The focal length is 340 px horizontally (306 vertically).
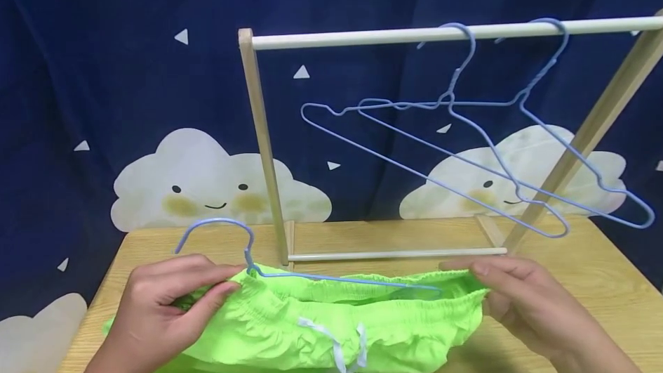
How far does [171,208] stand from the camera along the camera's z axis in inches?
26.38

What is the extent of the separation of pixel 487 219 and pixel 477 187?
103mm

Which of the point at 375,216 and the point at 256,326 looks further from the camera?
the point at 375,216

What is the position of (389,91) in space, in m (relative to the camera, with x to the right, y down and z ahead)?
(0.083, -0.156, 0.510)

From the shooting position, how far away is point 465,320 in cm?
36.3

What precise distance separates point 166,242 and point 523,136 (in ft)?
2.305

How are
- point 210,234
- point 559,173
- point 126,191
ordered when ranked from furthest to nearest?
point 210,234 > point 126,191 > point 559,173

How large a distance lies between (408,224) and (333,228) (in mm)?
160

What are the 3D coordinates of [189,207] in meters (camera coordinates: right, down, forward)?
(-0.294, 0.047, 0.666)

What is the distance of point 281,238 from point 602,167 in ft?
1.953

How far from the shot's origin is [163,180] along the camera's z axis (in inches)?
24.55

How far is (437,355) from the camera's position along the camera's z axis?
0.362 metres

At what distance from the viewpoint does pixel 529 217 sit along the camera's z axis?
1.978 ft

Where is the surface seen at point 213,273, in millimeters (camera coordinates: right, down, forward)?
(-107, 88, 296)

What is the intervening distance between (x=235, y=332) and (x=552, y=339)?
30.4 cm

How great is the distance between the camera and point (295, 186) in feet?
2.158

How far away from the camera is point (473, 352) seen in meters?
0.530

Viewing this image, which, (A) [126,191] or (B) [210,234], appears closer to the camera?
(A) [126,191]

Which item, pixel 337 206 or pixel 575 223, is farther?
pixel 575 223

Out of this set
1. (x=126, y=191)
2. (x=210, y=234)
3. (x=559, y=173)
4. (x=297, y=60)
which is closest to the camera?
(x=297, y=60)

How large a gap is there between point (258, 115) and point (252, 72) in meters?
0.059

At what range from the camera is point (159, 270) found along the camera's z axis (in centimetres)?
28.6

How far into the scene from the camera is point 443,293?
38.7cm
